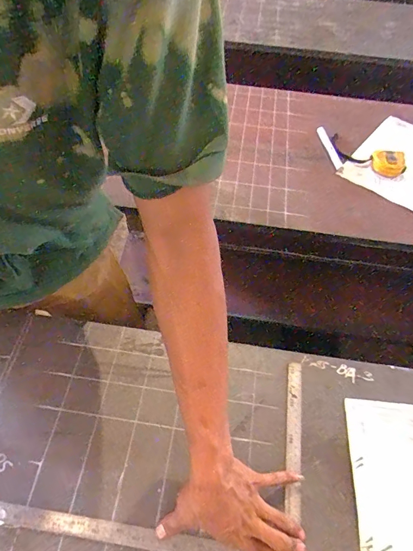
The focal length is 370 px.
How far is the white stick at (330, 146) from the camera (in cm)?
81.1
